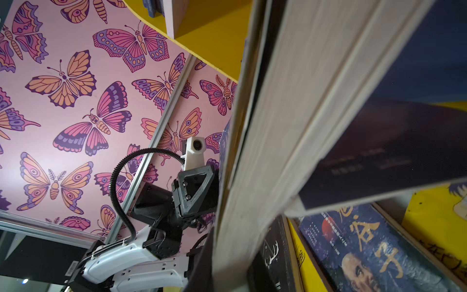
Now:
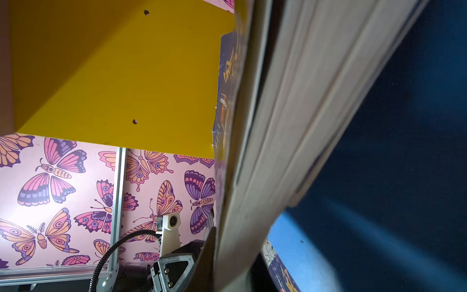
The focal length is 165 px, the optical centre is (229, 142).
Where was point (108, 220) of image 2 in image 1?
[124, 187]
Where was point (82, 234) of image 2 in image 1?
[94, 194]
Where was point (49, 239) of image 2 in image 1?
[62, 190]
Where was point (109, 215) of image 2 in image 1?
[127, 182]
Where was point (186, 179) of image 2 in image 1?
hidden
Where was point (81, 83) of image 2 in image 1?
[221, 24]
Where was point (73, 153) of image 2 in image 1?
[120, 112]
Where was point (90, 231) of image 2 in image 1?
[104, 193]
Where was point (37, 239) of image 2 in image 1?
[51, 187]
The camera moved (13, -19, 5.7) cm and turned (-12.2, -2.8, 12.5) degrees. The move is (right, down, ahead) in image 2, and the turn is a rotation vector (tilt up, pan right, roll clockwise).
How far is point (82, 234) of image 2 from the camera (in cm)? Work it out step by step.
In image 1: (94, 194)
Lens distortion: small, but non-square pixels can throw off triangulation
Depth by eye ≈ 66.7 cm
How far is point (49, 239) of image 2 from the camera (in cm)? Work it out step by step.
In image 1: (62, 190)
Lens distortion: small, but non-square pixels can throw off triangulation
Depth by eye ≈ 64.2 cm
